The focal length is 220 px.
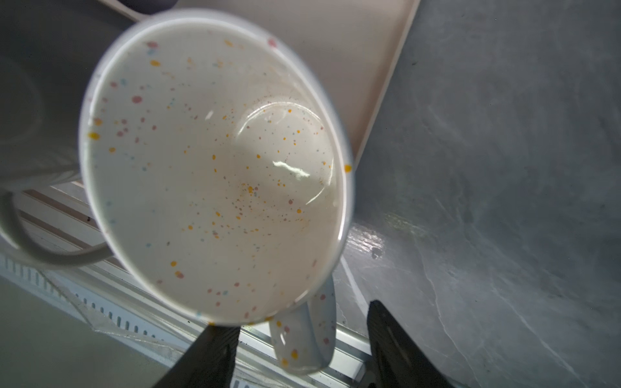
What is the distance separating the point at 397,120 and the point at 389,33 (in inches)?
1.82

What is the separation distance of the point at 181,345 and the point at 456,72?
317 millimetres

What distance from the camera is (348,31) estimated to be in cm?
13.0

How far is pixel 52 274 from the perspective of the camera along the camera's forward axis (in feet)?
0.781

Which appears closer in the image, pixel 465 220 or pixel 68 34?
pixel 68 34

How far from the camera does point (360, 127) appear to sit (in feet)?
0.456

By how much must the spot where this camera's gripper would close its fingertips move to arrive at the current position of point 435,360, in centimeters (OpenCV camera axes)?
(10.4, 7.5, 7.5)

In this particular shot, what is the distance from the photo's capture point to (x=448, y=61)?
127 mm

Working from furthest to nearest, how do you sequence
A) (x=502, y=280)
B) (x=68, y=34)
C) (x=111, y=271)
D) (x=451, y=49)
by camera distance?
(x=111, y=271) > (x=502, y=280) > (x=451, y=49) > (x=68, y=34)

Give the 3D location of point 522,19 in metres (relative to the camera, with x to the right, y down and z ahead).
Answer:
(0.118, -0.084, 0.116)

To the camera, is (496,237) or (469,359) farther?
(469,359)

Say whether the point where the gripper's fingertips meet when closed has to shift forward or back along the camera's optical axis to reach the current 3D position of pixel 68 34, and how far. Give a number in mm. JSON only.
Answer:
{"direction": "back", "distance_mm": 26}

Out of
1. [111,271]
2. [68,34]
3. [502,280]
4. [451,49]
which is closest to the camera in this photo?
[68,34]

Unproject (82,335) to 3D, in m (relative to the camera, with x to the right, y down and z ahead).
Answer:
(-0.254, 0.159, 0.251)

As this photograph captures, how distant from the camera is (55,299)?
0.247 m

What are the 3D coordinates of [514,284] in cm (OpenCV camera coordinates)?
(14.2, 6.1, 14.6)

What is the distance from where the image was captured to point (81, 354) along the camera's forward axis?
260 millimetres

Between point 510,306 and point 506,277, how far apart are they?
0.069ft

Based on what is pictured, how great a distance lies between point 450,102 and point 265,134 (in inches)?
4.48

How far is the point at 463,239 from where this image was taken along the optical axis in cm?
14.6

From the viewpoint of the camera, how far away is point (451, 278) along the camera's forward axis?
0.153 metres

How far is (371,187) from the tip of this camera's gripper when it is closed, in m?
0.090

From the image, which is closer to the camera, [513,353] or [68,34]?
[68,34]

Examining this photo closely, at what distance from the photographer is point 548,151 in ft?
0.415

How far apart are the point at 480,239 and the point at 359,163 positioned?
0.302ft

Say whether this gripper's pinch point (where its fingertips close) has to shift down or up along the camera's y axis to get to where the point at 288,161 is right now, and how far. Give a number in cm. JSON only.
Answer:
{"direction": "up", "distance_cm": 6.7}

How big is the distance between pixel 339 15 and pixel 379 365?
16.6 centimetres
